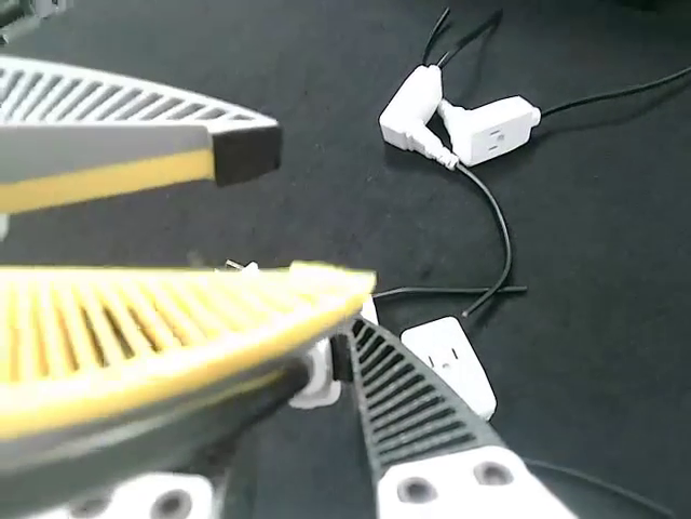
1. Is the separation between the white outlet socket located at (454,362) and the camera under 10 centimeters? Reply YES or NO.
NO.
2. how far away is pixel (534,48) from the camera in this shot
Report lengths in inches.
15.2 inches.
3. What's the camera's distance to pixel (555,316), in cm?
25.5 centimeters.
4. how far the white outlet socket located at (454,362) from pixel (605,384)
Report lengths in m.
0.073 meters.
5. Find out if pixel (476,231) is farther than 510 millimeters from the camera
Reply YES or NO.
NO.
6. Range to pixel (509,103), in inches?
12.4 inches.
